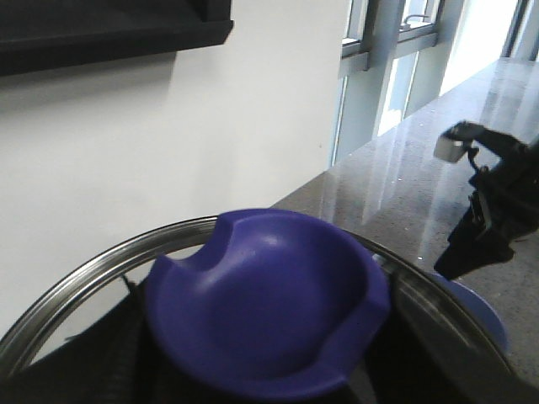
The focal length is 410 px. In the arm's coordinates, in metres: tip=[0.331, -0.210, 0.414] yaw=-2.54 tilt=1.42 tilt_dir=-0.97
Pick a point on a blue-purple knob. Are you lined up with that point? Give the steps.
Blue-purple knob: pixel (260, 303)
Where the gripper would land, going straight down: (268, 303)
Error right in the image ≈ -0.002 m
Error up in the image ≈ -0.007 m
Image right, in the arm's axes = (cos(yaw), sin(yaw)) = (cos(-2.54), sin(-2.54)) = (-0.824, -0.566)
Image up, in the arm's axes = (-sin(yaw), cos(yaw)) = (0.566, -0.824)
Move = error right · image right + error up · image up = -0.002 · (-0.824, -0.566) + (-0.007) · (0.566, -0.824) = (-0.002, 0.007) m
Goal = tip + move = (0.331, -0.210) + (-0.002, 0.007) = (0.329, -0.203) m
Distance to move = √((-0.002)² + 0.007²) = 0.007 m
Lined up (within 0.02 m)? 0.007 < 0.02, so yes
